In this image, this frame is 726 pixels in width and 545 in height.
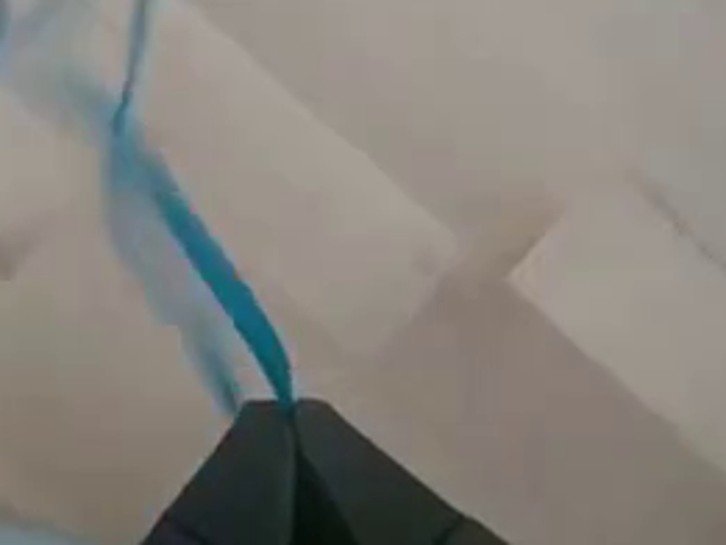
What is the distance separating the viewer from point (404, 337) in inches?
10.88

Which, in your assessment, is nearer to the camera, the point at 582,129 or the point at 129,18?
the point at 129,18

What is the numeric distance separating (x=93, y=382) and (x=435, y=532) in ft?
0.665

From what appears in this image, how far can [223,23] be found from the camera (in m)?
0.244

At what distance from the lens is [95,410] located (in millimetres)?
260

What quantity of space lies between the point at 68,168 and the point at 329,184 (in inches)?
2.91

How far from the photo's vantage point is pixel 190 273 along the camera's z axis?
0.843 feet

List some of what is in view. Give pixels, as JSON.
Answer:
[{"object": "blue band", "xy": [168, 209]}]

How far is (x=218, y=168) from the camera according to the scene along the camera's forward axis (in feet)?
0.828

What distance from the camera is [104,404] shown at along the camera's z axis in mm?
260

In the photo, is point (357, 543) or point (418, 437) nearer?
point (357, 543)

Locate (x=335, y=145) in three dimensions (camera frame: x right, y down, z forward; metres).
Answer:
(-0.009, -0.036, 0.259)

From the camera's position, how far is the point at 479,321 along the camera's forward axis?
0.280 meters

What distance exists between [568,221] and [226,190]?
0.101m

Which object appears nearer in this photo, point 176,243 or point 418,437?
point 176,243

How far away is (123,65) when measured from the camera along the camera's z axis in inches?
9.45

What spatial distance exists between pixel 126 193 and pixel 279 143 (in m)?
0.045

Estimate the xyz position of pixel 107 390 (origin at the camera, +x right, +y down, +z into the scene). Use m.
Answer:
(-0.076, 0.035, 0.259)
